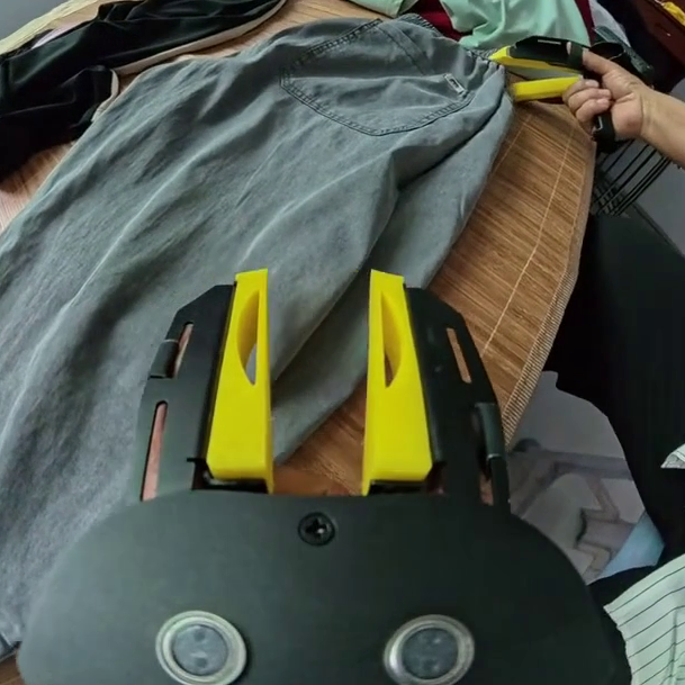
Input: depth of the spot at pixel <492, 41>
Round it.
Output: 34 cm
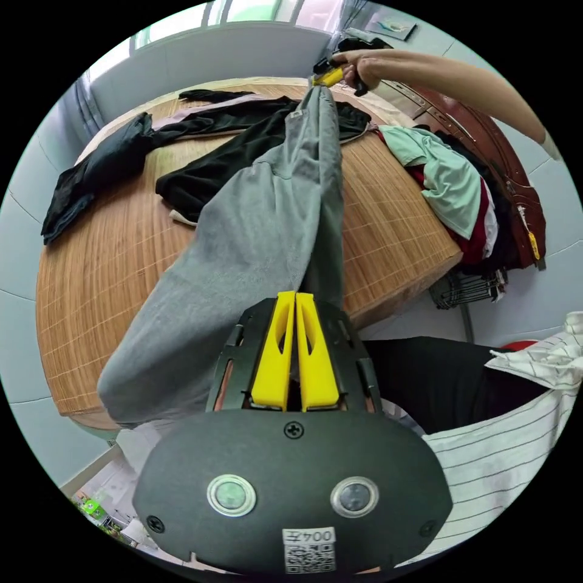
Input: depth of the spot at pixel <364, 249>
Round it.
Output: 39 cm
